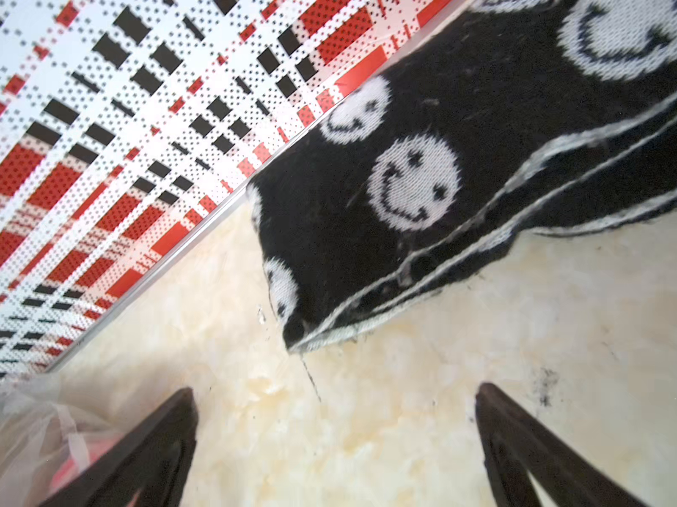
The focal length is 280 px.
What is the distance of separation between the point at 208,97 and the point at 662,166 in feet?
1.27

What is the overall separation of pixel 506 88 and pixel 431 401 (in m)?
0.20

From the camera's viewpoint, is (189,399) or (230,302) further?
(230,302)

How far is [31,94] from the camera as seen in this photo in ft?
0.85

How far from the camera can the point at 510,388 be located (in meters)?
0.18

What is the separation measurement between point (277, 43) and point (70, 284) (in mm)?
445

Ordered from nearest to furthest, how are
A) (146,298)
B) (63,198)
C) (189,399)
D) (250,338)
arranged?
(189,399) < (250,338) < (63,198) < (146,298)

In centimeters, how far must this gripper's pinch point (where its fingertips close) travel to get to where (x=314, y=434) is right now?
16.0

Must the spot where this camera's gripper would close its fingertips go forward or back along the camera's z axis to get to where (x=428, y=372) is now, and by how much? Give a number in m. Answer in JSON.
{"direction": "forward", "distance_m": 0.112}

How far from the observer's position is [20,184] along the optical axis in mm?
305

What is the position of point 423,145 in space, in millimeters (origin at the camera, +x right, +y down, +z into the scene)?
(60, -72, 202)

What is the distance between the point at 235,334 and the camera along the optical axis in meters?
0.30

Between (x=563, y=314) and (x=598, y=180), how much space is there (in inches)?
3.06

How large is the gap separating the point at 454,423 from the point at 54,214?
47.9 cm

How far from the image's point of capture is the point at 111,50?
0.865 feet

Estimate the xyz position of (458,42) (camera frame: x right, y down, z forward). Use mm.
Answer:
(89, -147, 211)

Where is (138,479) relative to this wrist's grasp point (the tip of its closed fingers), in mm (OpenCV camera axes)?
(-47, 3, -27)

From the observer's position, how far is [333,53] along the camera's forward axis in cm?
34.5

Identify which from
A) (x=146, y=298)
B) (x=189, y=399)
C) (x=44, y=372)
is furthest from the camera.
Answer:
(x=44, y=372)

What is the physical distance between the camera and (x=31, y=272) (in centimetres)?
37.9

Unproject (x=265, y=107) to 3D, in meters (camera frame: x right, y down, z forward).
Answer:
(-0.094, -0.177, 0.362)

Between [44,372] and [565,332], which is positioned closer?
[565,332]

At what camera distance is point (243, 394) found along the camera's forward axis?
0.27m

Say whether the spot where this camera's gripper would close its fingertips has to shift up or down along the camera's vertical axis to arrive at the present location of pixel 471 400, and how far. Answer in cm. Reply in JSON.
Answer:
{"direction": "down", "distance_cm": 4.1}

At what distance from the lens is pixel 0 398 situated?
501 mm

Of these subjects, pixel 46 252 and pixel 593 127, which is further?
pixel 46 252

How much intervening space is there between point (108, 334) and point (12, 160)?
0.25 meters
